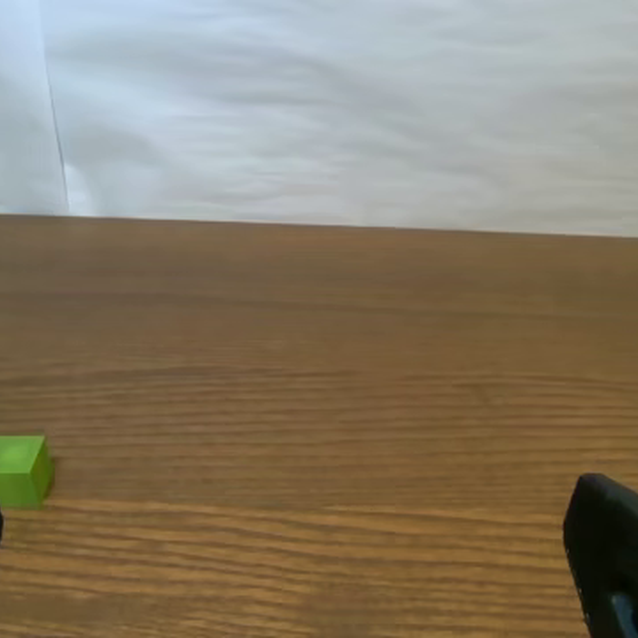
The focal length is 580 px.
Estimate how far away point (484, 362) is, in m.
0.428
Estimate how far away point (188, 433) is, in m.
0.357
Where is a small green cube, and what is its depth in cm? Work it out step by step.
Position in the image: (20, 466)
Opposite edges: (17, 436), (17, 505)
Span in pixels = 505 - 436 = 69 px
Real span ≈ 3.6 cm
Depth = focal length × real span / span in pixels = 580 × 3.6 / 69 = 30.3 cm
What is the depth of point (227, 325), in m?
0.460
